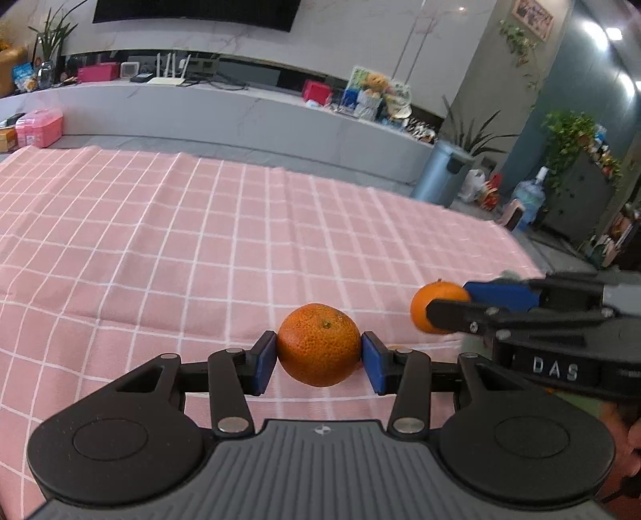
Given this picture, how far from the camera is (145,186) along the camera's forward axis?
0.351 meters

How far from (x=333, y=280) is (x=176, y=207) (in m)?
0.214

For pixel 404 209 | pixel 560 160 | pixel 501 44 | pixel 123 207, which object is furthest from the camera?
pixel 560 160

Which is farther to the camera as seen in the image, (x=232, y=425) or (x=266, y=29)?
(x=266, y=29)

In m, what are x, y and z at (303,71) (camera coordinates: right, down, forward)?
(-0.104, -1.155, 1.495)

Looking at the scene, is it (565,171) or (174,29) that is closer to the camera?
(174,29)

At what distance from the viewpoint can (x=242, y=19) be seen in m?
1.125

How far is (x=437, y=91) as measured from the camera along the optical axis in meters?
1.641

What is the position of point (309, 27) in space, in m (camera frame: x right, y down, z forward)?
(-0.068, -1.346, 1.278)

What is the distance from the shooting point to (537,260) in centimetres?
176.5

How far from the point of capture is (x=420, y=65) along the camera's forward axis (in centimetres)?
150.6

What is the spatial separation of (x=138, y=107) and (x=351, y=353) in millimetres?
1695

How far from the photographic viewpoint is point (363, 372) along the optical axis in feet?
0.814

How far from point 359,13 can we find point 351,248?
5.473 feet

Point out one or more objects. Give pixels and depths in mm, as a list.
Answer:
- pink checked tablecloth [160, 239]: 290 mm
- speckled mandarin [318, 350]: 138 mm

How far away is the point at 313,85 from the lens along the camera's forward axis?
1.482m

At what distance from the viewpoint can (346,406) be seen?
220mm

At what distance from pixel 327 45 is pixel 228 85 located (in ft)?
2.002
